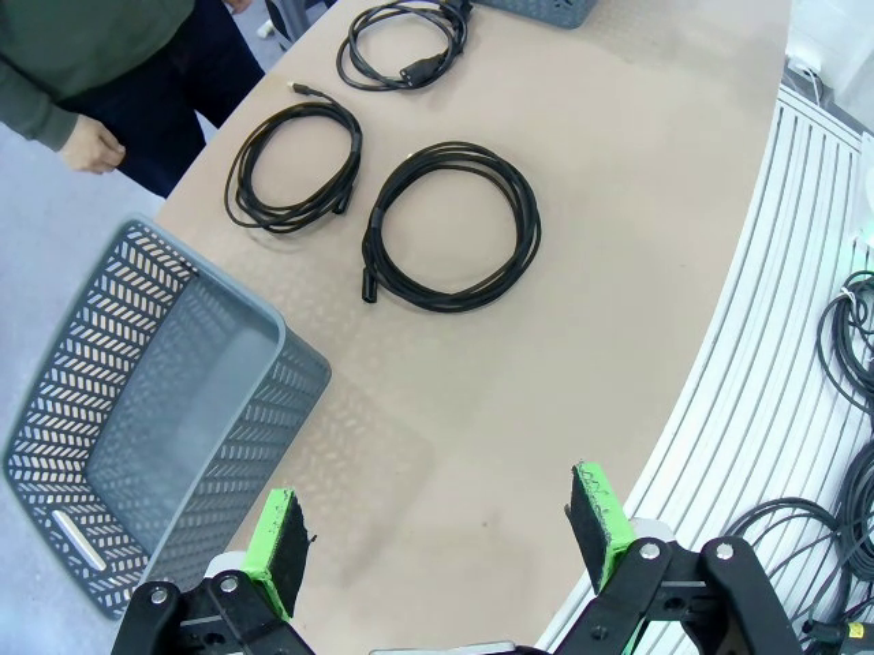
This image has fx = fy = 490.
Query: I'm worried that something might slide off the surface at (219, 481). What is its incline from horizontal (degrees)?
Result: About 88 deg.
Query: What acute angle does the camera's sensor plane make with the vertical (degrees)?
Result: About 74 deg.
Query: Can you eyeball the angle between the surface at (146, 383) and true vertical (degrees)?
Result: About 90 deg.
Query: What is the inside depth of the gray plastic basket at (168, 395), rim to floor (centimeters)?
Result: About 12 cm.
